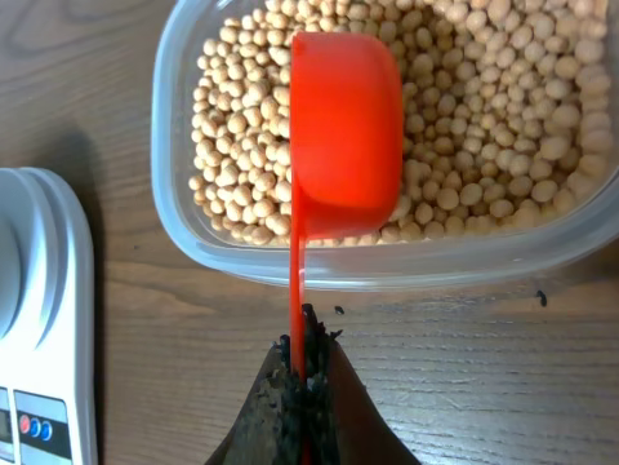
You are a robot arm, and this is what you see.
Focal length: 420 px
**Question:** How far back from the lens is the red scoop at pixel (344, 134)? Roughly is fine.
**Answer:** about 101 mm

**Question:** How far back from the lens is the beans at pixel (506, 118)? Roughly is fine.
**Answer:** about 137 mm

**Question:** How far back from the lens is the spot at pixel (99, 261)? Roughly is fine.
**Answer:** about 287 mm

